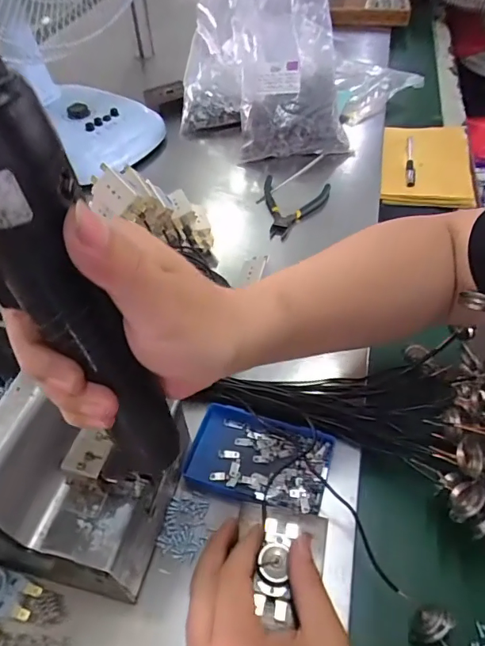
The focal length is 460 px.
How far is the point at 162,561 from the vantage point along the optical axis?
1.114ft

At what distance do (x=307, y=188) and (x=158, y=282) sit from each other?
0.613 m

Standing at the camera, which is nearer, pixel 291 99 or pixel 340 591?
pixel 340 591

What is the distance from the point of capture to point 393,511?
381mm

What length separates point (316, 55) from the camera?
710 millimetres

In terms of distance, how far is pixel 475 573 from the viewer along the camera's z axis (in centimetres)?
34.4

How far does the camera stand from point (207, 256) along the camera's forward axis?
0.577 m

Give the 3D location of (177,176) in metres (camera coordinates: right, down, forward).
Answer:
(-0.117, -0.264, 0.827)

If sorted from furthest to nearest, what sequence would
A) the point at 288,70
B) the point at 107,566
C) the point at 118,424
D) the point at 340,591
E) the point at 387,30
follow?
the point at 387,30 → the point at 288,70 → the point at 340,591 → the point at 107,566 → the point at 118,424

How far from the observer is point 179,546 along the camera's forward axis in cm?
34.6

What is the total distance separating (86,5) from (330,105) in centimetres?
65.6

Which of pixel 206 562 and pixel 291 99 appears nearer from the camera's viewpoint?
pixel 206 562

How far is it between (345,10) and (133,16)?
1.830ft

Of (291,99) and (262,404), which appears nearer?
(262,404)

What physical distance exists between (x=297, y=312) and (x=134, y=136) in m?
0.557

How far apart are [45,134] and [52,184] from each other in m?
0.015

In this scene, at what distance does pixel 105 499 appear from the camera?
29.2cm

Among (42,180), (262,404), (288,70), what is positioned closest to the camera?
(42,180)

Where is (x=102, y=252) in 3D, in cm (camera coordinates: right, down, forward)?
(-4.8, -2.4, 15.7)

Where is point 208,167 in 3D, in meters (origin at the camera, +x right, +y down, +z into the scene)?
(-0.060, -0.278, 0.817)

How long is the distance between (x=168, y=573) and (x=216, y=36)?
2.773 feet

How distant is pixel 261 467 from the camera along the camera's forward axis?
0.381 meters

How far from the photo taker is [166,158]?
0.805 metres
